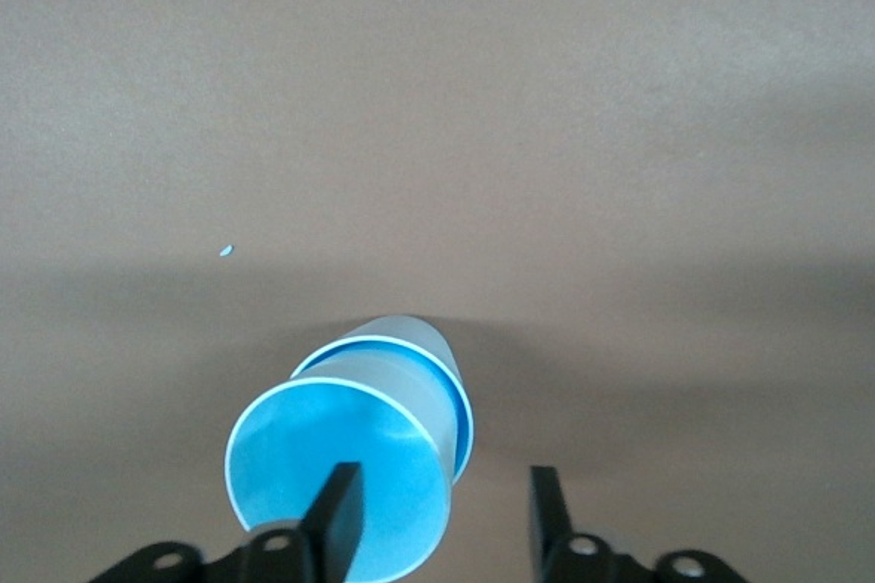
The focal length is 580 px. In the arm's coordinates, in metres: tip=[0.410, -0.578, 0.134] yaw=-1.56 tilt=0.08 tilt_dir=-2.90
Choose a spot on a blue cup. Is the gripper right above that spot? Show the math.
Blue cup: pixel (384, 381)
Where the gripper would land: (447, 479)
Gap right in the image ≈ -0.020 m
Gap up in the image ≈ 0.032 m
Image right, in the arm's axes = (cos(yaw), sin(yaw)) = (cos(-1.56), sin(-1.56)) = (0.011, -1.000)
Image up, in the arm's axes = (-sin(yaw), cos(yaw)) = (1.000, 0.011)
Move = gap right × image right + gap up × image up = -0.020 × (0.011, -1.000) + 0.032 × (1.000, 0.011) = (0.032, 0.020) m
New position = tip + move = (0.410, -0.578) + (0.032, 0.020) = (0.442, -0.558) m
Distance to move = √(0.032² + 0.020²) = 0.038 m
Lined up (within 0.02 m)? 0.038 ≥ 0.02, so no
